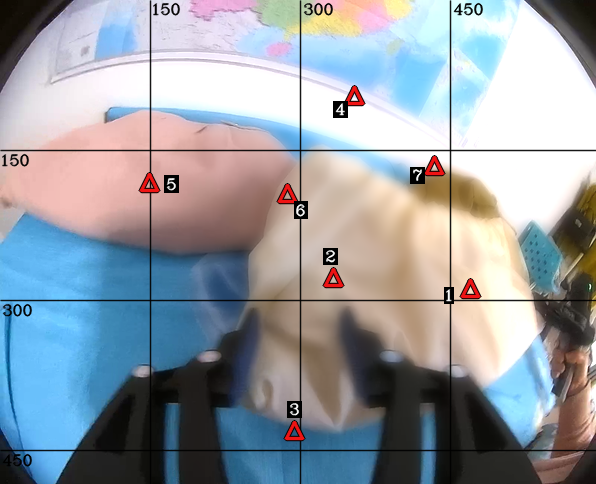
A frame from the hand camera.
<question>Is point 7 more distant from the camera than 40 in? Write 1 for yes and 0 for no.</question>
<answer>0</answer>
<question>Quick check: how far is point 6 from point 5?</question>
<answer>4.4 in</answer>
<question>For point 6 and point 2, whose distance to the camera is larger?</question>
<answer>point 6</answer>
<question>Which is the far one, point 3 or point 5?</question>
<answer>point 5</answer>
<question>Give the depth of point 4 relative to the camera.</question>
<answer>11.6 in</answer>
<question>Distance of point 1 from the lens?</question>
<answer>6.2 in</answer>
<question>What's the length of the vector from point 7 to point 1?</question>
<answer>14.2 in</answer>
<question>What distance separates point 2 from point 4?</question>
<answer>12.7 in</answer>
